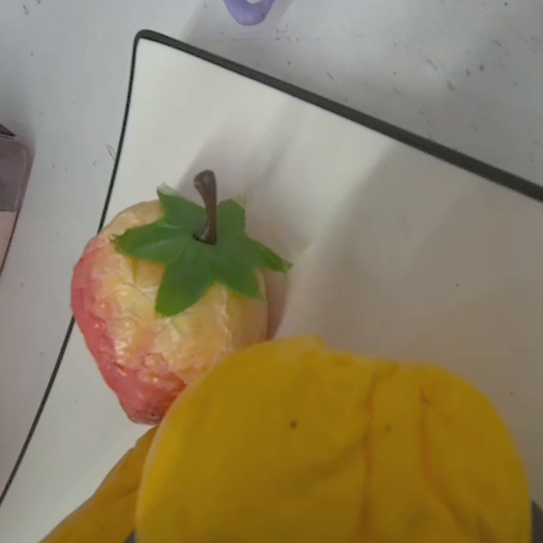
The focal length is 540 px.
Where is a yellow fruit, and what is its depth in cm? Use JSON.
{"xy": [333, 495], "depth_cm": 7.0}
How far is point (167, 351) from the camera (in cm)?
12.2
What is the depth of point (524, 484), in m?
0.077
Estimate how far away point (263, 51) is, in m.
0.169
